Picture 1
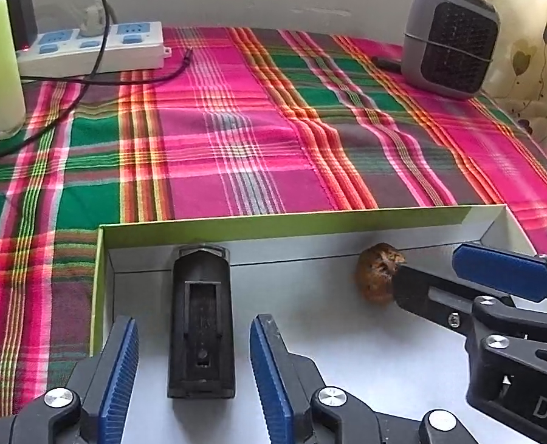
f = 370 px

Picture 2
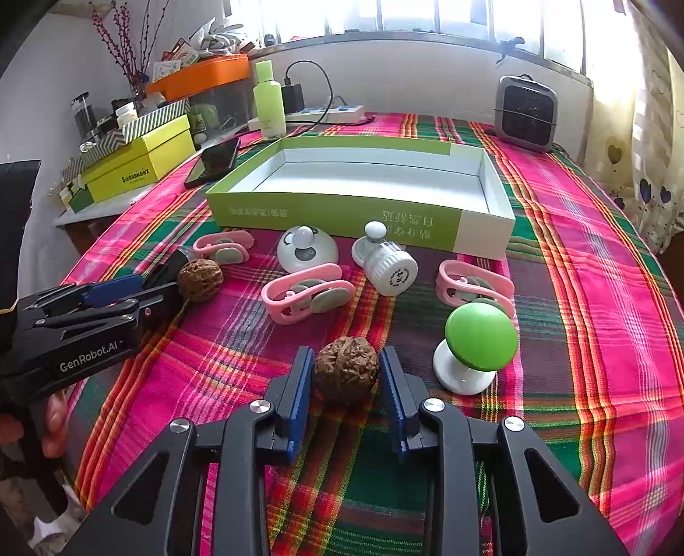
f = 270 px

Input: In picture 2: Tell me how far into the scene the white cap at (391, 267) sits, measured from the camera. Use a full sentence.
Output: The camera sees the white cap at (391, 267) at a depth of 0.140 metres.
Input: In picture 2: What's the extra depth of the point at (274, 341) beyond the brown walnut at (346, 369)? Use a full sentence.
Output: The front-to-back separation from the brown walnut at (346, 369) back to the point at (274, 341) is 0.038 metres.
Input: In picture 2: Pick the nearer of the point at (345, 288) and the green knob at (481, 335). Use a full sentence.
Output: Checking the point at (345, 288) against the green knob at (481, 335), the one with less depth is the green knob at (481, 335).
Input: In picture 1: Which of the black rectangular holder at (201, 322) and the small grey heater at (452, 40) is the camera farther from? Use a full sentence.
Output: Out of the black rectangular holder at (201, 322) and the small grey heater at (452, 40), the one further from the camera is the small grey heater.
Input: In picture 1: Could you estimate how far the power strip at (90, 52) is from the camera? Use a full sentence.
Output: From the lens, the power strip at (90, 52) is about 0.285 metres away.
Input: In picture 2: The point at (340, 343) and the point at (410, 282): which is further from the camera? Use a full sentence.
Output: For the point at (340, 343) versus the point at (410, 282), the deeper object is the point at (410, 282).
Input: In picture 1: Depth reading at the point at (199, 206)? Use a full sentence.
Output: The point at (199, 206) appears at a camera distance of 0.211 metres.
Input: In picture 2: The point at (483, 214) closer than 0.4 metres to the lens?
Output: yes
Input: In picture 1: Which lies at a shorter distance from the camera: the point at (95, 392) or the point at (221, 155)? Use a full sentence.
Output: Comparing the point at (95, 392) with the point at (221, 155), the nearer to the camera is the point at (95, 392).
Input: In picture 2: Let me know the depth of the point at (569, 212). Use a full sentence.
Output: The estimated depth of the point at (569, 212) from the camera is 0.210 metres.
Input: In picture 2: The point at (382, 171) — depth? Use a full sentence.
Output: The camera depth at the point at (382, 171) is 0.274 metres.
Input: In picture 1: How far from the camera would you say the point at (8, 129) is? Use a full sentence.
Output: The camera is separated from the point at (8, 129) by 0.222 metres.
